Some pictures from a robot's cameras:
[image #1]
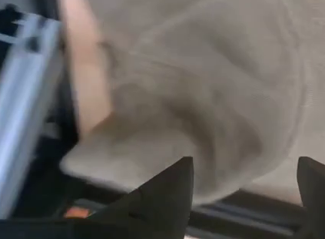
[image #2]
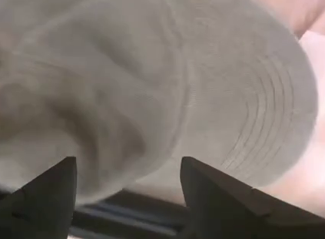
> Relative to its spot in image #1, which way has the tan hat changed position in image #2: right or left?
left
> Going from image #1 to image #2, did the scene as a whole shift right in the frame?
no
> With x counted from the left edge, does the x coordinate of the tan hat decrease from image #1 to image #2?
yes
